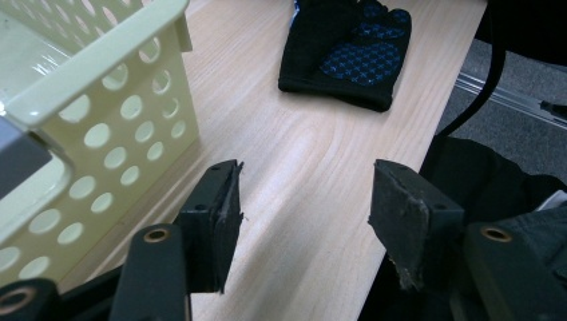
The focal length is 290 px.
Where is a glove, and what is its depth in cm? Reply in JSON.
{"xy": [345, 50], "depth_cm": 19.3}
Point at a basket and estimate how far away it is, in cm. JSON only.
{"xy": [95, 96], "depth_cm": 8.6}
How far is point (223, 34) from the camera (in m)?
0.209
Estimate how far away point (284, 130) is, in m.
0.168
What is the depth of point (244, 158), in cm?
15.7
